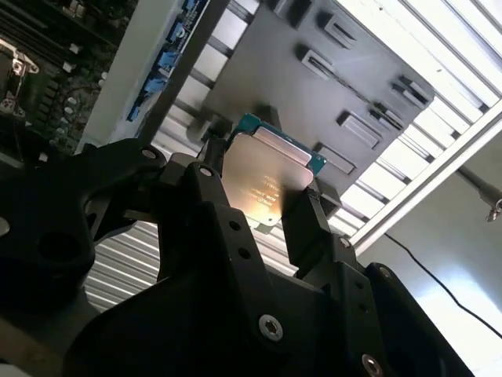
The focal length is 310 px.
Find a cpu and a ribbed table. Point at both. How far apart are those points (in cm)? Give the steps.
Cpu: pixel (266, 177), depth ≈ 13.8 cm
Ribbed table: pixel (440, 118), depth ≈ 37.6 cm
Gap in the image plane ≈ 23.9 cm
Depth gap = 37.6 - 13.8 = 23.8 cm
Straight-line distance = √(gap in the image plane² + depth gap²) = √(23.9² + 23.8²) = 33.7 cm
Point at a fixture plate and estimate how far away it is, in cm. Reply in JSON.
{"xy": [274, 63], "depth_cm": 33.5}
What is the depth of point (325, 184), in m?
0.407
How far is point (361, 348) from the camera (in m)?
0.069
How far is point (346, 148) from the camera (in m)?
0.386
